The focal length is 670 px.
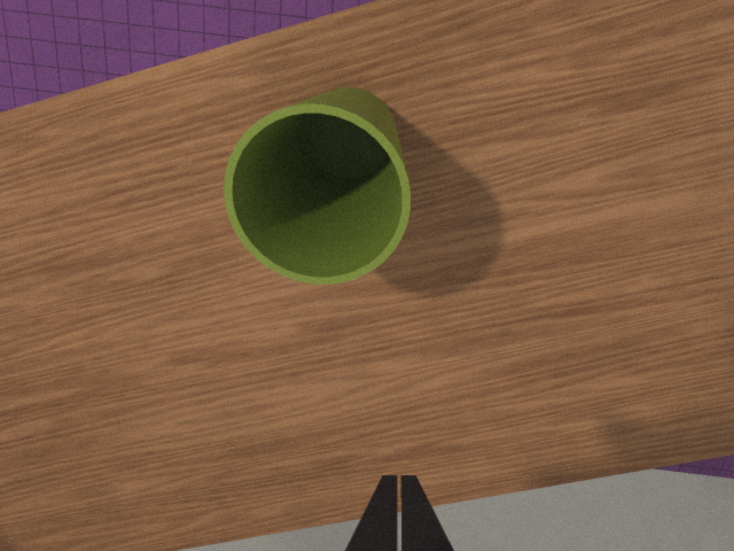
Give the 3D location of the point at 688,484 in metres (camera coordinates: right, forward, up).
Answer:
(0.636, 1.297, -0.414)

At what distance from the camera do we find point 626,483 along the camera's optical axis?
1309mm

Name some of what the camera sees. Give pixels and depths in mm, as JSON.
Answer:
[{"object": "cup", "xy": [320, 187], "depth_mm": 316}]

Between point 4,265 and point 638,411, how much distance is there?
36.7cm

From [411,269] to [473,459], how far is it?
0.432ft

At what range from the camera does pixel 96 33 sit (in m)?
0.321

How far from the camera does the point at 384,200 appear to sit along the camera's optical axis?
0.928 feet

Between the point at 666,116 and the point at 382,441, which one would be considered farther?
the point at 382,441

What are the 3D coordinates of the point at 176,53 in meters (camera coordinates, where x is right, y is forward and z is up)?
(-0.091, 0.322, 0.105)

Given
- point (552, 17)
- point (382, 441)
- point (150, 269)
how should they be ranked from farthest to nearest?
1. point (382, 441)
2. point (150, 269)
3. point (552, 17)

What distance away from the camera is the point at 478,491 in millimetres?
414

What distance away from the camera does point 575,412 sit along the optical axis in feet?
1.261

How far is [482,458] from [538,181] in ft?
0.573

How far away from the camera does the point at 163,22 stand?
12.45 inches

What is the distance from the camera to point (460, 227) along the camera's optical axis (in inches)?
13.55

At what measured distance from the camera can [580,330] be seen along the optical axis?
362 mm

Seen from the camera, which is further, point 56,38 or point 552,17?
point 56,38

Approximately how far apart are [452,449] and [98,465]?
0.225m
